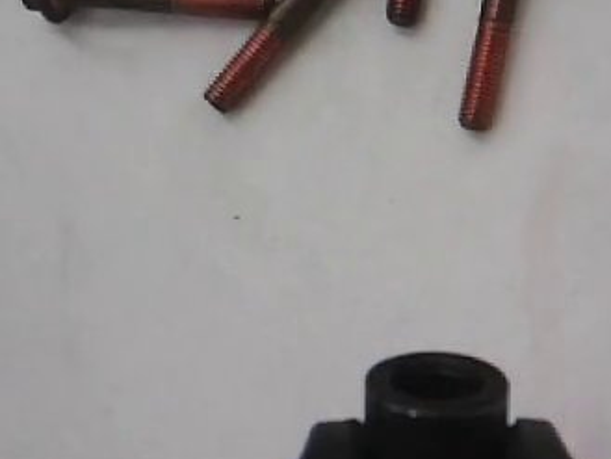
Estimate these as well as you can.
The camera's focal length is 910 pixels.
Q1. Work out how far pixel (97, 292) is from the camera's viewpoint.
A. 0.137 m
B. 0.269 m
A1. B

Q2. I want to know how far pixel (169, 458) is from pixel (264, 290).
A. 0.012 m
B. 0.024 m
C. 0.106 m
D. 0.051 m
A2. D

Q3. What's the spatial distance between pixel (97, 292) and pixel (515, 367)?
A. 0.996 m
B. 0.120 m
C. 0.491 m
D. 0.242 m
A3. B

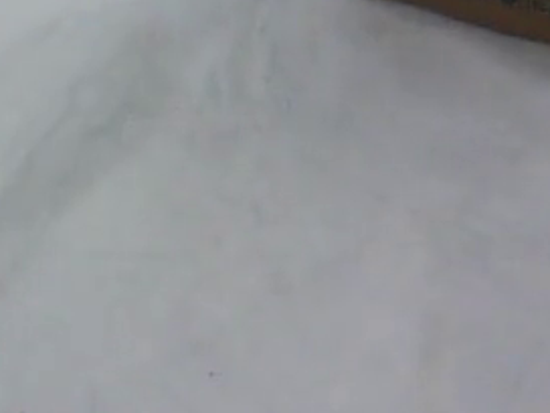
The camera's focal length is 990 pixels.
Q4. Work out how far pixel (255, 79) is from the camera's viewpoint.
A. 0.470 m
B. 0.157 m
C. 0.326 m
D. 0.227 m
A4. A

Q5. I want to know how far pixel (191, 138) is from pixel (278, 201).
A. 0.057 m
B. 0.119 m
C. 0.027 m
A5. A

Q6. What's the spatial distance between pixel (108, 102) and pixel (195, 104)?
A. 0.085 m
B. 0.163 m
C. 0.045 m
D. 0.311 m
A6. C

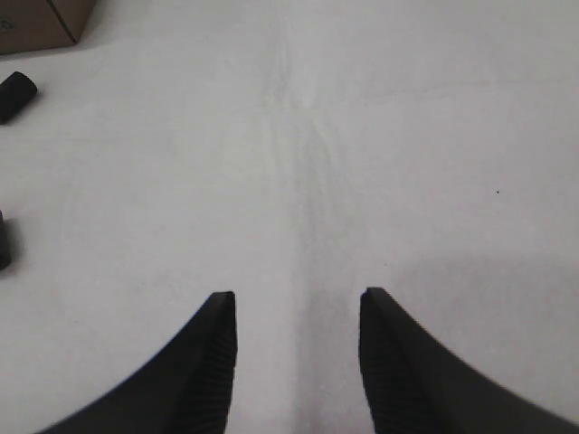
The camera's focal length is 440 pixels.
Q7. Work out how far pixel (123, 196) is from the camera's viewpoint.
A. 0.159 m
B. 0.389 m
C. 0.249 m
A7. C

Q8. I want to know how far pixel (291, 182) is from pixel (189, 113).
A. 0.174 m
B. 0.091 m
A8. B

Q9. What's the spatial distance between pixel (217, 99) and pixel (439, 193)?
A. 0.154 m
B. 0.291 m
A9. A

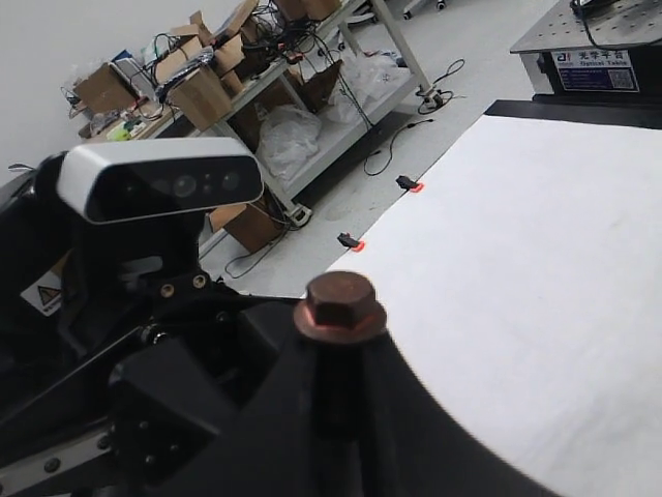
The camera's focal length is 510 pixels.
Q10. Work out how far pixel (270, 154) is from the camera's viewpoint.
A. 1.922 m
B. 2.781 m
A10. B

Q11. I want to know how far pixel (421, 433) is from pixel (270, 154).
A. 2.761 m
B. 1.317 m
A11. A

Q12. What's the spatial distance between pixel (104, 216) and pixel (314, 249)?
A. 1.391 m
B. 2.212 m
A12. B

